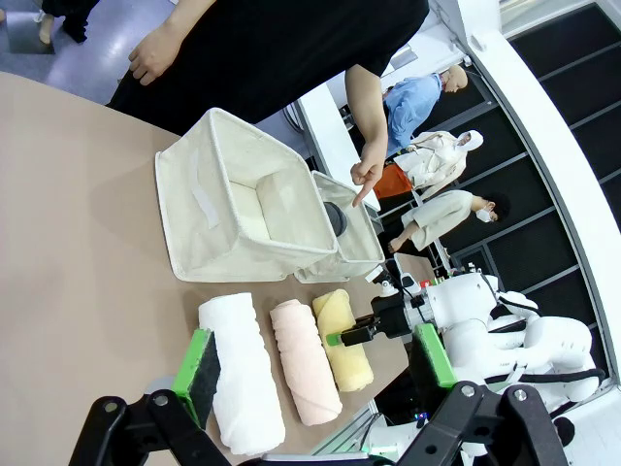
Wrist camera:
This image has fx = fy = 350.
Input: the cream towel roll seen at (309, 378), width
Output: 0.072 m
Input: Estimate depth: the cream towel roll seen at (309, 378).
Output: 0.538 m
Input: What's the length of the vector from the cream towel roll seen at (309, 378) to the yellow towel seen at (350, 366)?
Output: 0.164 m
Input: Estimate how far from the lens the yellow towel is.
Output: 0.675 m
